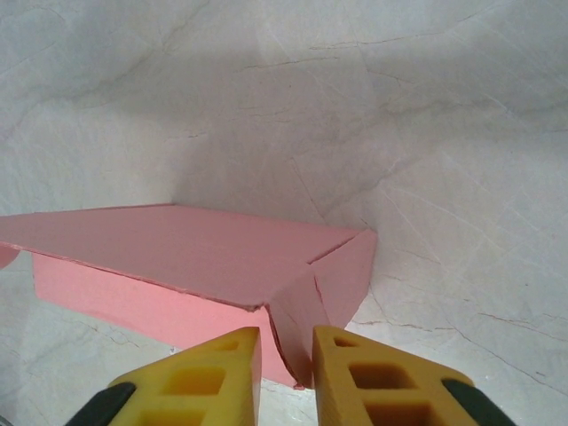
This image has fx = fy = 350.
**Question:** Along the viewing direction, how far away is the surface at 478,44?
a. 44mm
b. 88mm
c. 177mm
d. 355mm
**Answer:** c

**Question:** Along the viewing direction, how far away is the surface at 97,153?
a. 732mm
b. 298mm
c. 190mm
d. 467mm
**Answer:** b

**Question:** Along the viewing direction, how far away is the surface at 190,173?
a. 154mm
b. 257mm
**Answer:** b

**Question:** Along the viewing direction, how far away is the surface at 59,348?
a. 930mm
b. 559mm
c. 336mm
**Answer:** c

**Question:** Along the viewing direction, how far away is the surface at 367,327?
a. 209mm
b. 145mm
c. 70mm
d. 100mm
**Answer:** a

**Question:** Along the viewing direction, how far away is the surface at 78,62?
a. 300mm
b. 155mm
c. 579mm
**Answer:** a

